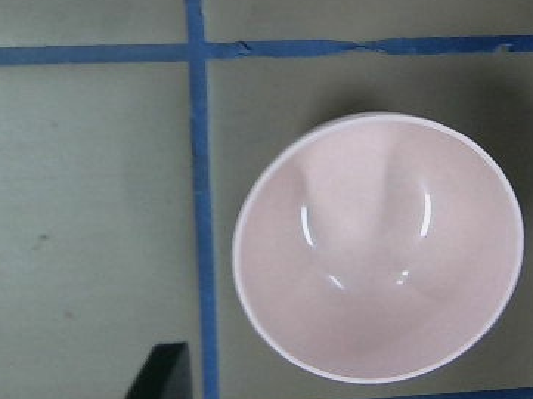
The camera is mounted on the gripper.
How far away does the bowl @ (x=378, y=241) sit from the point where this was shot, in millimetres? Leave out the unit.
396
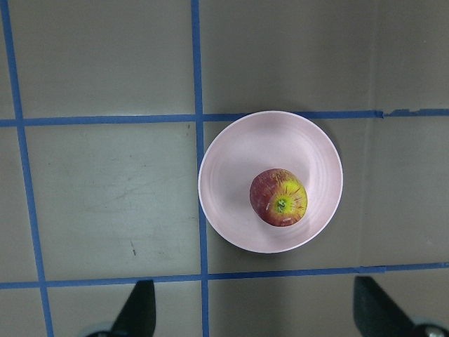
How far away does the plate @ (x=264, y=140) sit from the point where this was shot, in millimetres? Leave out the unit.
456
